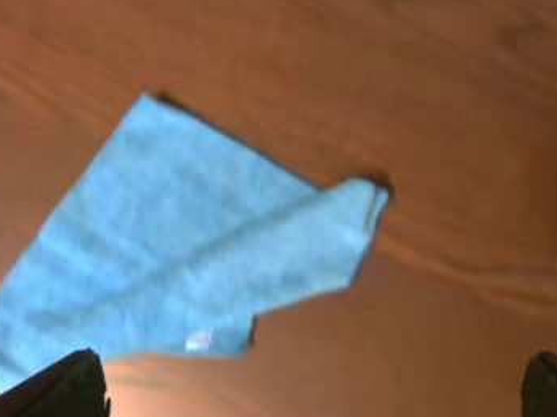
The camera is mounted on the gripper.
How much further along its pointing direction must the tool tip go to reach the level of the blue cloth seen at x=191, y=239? 34.8 centimeters
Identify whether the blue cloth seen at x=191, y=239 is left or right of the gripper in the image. left
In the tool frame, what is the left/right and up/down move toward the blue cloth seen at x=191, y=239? 10.8 centimeters to the left, 15.8 centimeters down
